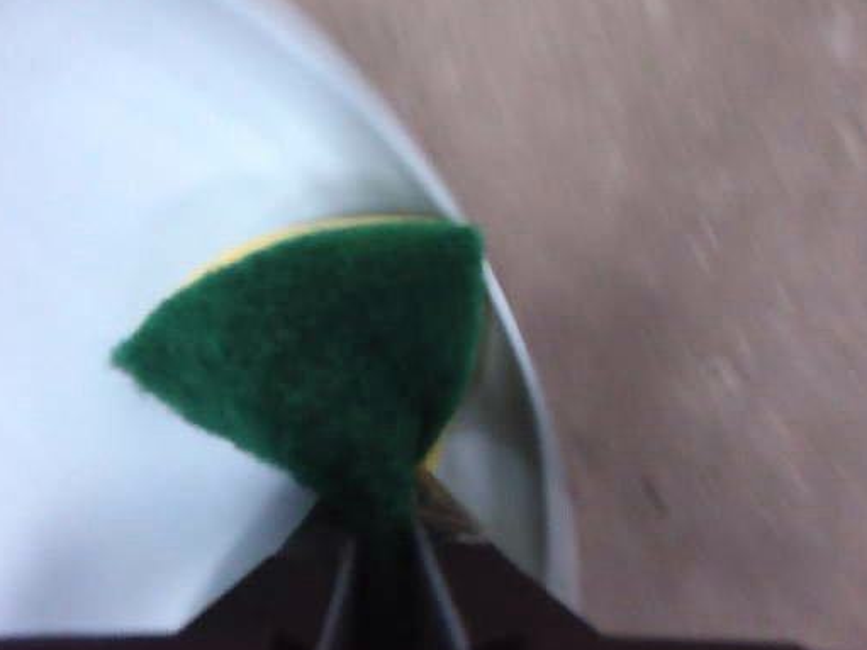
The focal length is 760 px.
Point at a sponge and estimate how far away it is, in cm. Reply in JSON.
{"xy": [323, 350], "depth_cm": 11.9}
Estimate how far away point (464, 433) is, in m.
0.225
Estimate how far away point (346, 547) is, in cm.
10.1
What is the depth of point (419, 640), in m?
0.100
